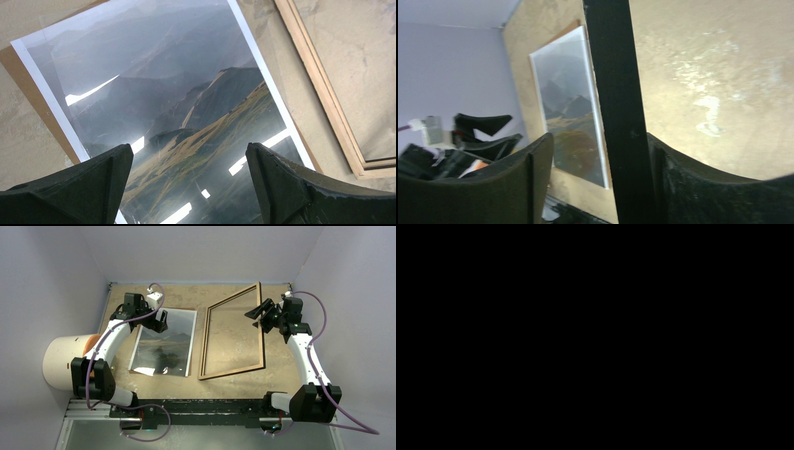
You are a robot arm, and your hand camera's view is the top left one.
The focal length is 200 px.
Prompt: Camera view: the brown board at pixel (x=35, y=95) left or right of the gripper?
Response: left

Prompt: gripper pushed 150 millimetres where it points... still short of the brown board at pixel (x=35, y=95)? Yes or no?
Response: No.

